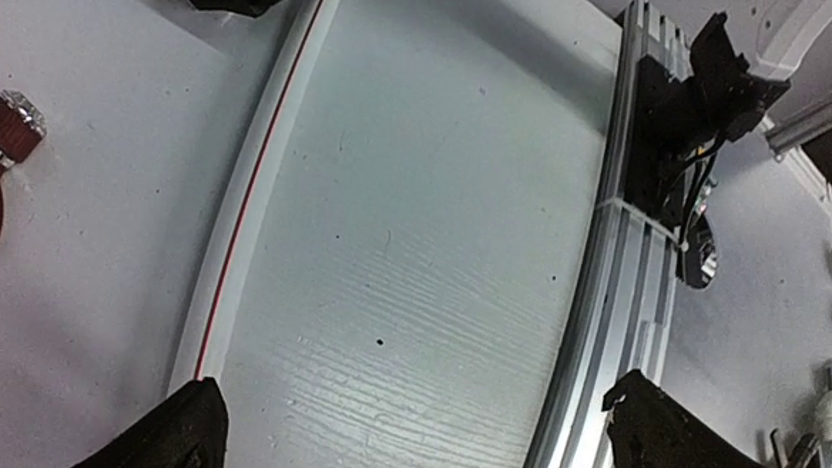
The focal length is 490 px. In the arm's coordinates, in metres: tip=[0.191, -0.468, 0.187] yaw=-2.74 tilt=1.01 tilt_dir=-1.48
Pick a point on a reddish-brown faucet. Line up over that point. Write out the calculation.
Reddish-brown faucet: pixel (2, 161)
Going straight down, the gripper lands at: (283, 400)
Gap right in the image ≈ -0.183 m
Gap up in the image ≈ 0.097 m
Image right, in the arm's axes = (cos(yaw), sin(yaw)) = (cos(-2.74), sin(-2.74)) = (-0.920, -0.391)
Image up, in the arm's axes = (-sin(yaw), cos(yaw)) = (0.391, -0.920)
Move = gap right · image right + gap up · image up = -0.183 · (-0.920, -0.391) + 0.097 · (0.391, -0.920) = (0.206, -0.018) m
Target = tip + move = (0.191, -0.468) + (0.206, -0.018) = (0.397, -0.486) m
Length of the move = √(0.206² + (-0.018)²) = 0.207 m
Lined up before the move (within 0.02 m)? 0.207 ≥ 0.02, so no
